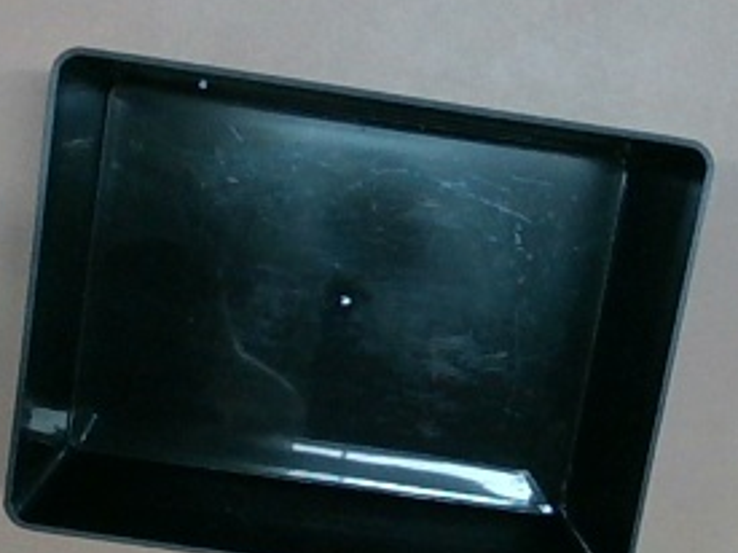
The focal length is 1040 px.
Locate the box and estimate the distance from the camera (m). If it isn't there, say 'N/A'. (331, 320), 0.61 metres
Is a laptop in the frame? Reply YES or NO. NO
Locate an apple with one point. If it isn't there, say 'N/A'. N/A
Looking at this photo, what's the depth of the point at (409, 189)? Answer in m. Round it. 0.60 metres
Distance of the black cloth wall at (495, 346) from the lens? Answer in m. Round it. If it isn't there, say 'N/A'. N/A
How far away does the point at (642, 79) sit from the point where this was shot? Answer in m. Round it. 0.60 metres
